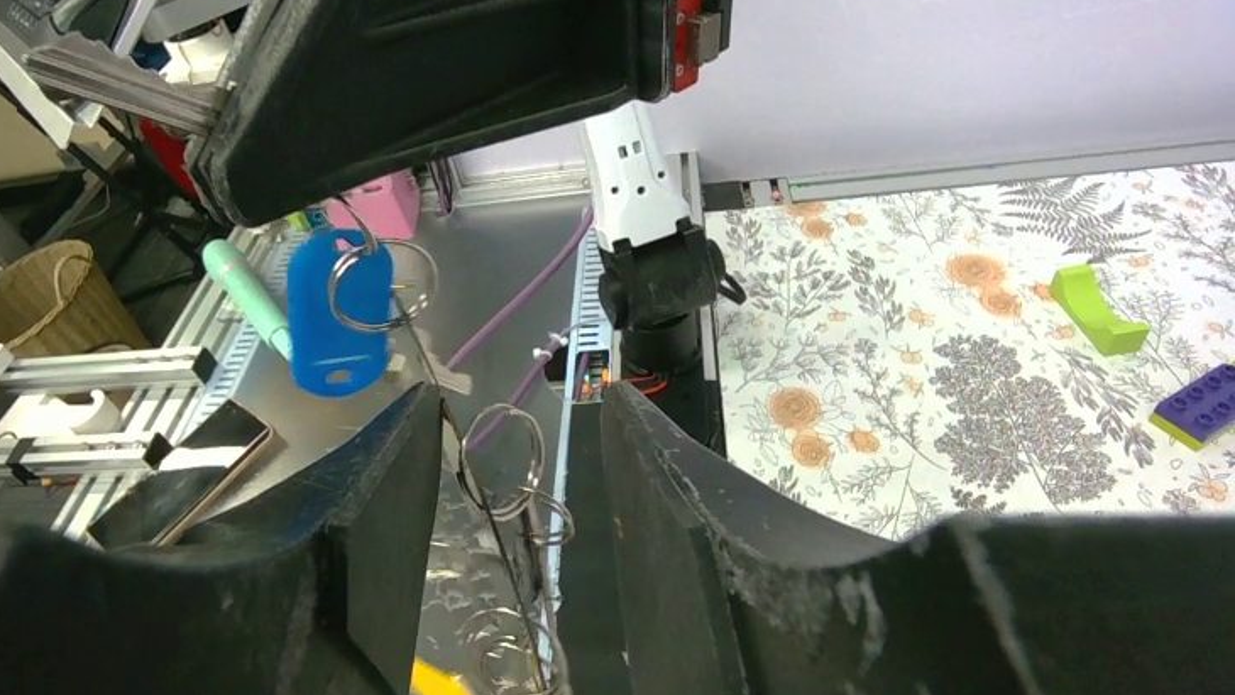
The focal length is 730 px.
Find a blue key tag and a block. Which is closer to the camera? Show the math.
Blue key tag: pixel (340, 355), depth ≈ 15.6 cm
Block: pixel (1117, 335), depth ≈ 54.0 cm
Depths: 15.6 < 54.0
Closer: blue key tag
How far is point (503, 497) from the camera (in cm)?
57.4
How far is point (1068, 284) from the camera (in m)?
0.59
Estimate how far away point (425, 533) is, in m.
0.12
